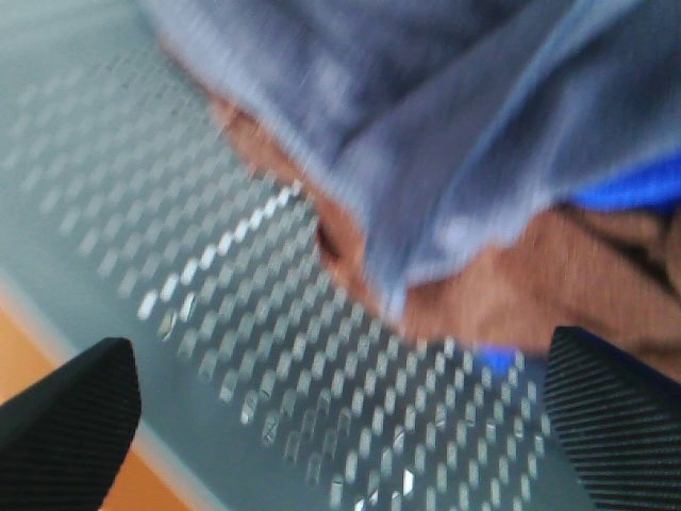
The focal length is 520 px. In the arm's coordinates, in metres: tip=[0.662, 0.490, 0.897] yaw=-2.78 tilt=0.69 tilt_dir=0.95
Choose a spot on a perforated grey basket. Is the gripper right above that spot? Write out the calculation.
Perforated grey basket: pixel (266, 351)
Where the gripper would land: (414, 274)
Gap right in the picture ≈ -0.059 m
Gap up in the picture ≈ -0.082 m
Picture right, in the arm's axes = (cos(yaw), sin(yaw)) = (cos(-2.78), sin(-2.78)) = (-0.935, -0.354)
Picture up, in the arm's axes = (-sin(yaw), cos(yaw)) = (0.354, -0.935)
Move = gap right × picture right + gap up × picture up = -0.059 × (-0.935, -0.354) + (-0.082) × (0.354, -0.935) = (0.026, 0.098) m
New position = tip + move = (0.662, 0.490) + (0.026, 0.098) = (0.688, 0.588) m
Length of the move = √(0.026² + 0.098²) = 0.101 m
Lined up (within 0.02 m)? 0.101 ≥ 0.02, so no
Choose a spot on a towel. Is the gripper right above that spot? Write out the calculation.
Towel: pixel (426, 128)
Where the gripper would land: (414, 274)
Gap right in the picture ≈ -0.018 m (measured in the arm's xy plane; from this camera angle, the point appears right of the landing spot)
Gap up in the picture ≈ 0.022 m
Picture right, in the arm's axes = (cos(yaw), sin(yaw)) = (cos(-2.78), sin(-2.78)) = (-0.935, -0.354)
Picture up, in the arm's axes = (-sin(yaw), cos(yaw)) = (0.354, -0.935)
Move = gap right × picture right + gap up × picture up = -0.018 × (-0.935, -0.354) + 0.022 × (0.354, -0.935) = (0.025, -0.014) m
New position = tip + move = (0.662, 0.490) + (0.025, -0.014) = (0.687, 0.476) m
Length of the move = √(0.025² + (-0.014)²) = 0.029 m
Lined up (within 0.02 m)? 0.029 ≥ 0.02, so no
